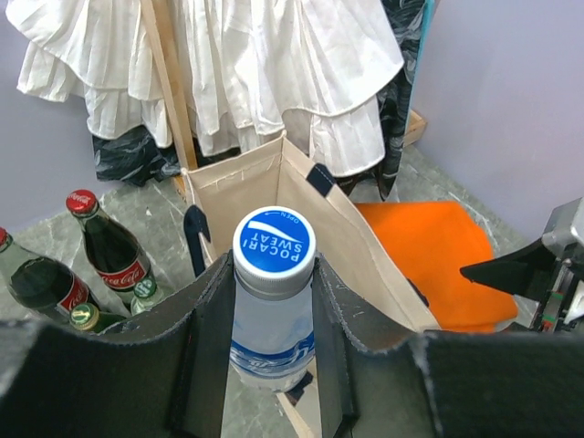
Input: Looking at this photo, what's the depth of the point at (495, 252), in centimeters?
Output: I'd say 71.4 centimeters.
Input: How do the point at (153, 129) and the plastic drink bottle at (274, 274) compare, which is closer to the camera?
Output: The plastic drink bottle at (274, 274) is nearer the lens.
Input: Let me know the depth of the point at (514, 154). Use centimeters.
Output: Somewhere near 70.5 centimeters.
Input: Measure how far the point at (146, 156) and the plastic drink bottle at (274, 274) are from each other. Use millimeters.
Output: approx 627 millimeters
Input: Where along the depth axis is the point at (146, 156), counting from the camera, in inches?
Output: Its depth is about 26.3 inches.
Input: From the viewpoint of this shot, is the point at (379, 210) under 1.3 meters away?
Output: Yes
